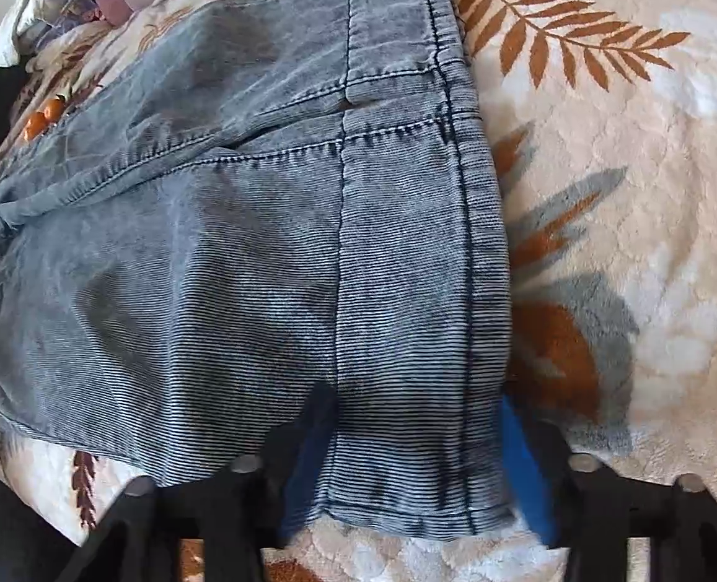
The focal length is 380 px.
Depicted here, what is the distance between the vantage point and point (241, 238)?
0.517 ft

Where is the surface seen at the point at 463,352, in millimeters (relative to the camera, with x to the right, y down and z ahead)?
(32, 19, 111)

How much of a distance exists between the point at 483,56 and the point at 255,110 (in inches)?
5.02

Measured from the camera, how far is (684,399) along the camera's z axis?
9.1 cm

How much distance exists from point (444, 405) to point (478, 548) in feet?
0.191

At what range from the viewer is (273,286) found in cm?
14.4

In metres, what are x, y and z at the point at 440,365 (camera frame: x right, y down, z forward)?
(0.025, 0.023, 0.112)

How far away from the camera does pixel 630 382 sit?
0.329 feet

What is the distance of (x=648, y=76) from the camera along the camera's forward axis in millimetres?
135

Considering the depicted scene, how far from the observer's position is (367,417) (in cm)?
11.7

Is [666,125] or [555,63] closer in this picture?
[666,125]

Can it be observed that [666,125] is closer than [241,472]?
No

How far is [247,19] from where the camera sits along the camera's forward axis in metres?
0.224

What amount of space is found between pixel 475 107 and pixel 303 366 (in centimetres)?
12.7

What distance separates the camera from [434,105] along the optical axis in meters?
0.152

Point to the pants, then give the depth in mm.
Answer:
(230, 251), 155 mm

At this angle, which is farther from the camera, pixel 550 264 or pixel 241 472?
pixel 550 264

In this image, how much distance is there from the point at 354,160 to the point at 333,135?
21 mm
